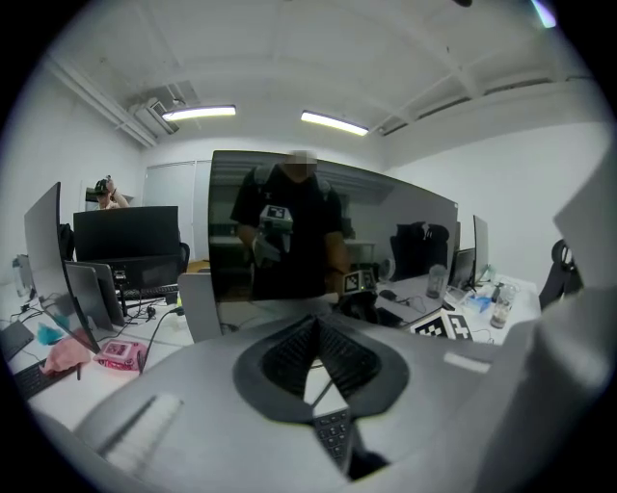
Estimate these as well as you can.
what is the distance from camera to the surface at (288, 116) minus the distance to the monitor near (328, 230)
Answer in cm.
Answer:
216.0
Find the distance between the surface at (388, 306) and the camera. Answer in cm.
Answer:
28.1
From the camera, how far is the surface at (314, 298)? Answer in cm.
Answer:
22.7
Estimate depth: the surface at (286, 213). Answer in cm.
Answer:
19.7
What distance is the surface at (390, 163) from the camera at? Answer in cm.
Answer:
292.3
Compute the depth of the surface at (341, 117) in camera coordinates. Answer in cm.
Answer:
254.6
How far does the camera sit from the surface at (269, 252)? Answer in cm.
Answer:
19.8
